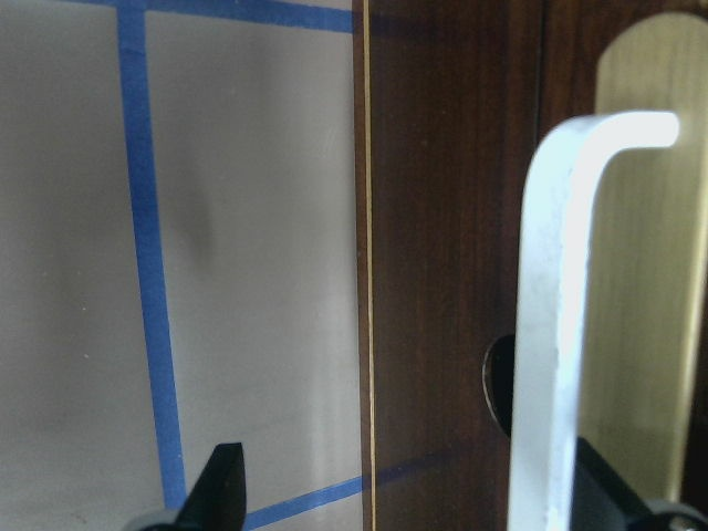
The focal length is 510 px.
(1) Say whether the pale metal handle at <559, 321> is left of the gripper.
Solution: No.
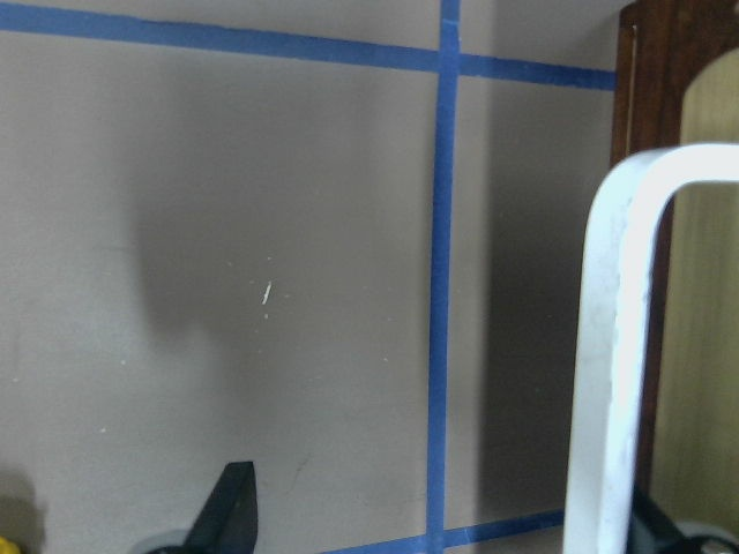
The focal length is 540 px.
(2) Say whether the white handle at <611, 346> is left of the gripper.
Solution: No.
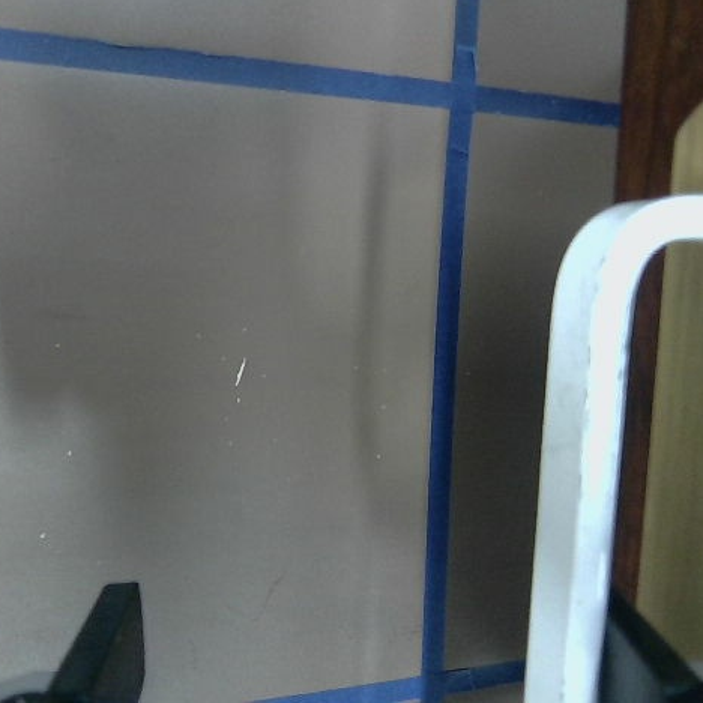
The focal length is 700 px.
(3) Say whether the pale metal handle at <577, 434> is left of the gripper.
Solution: No.
